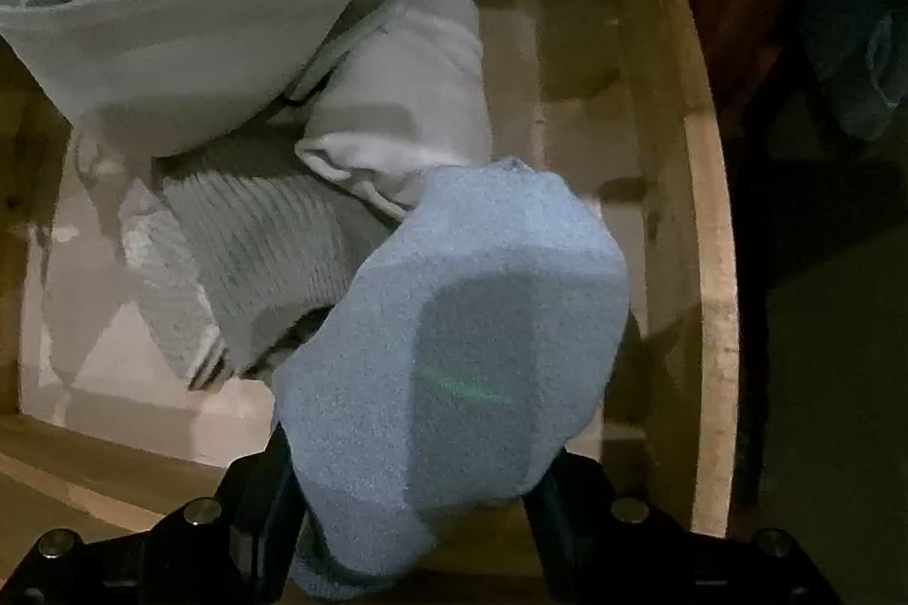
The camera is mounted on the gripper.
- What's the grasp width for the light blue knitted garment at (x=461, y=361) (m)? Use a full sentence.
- The true width of the light blue knitted garment at (x=461, y=361) is 0.050 metres.
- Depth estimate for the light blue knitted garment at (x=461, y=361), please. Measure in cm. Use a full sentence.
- Relative to the camera, the light blue knitted garment at (x=461, y=361) sits at a depth of 9.0 centimetres.
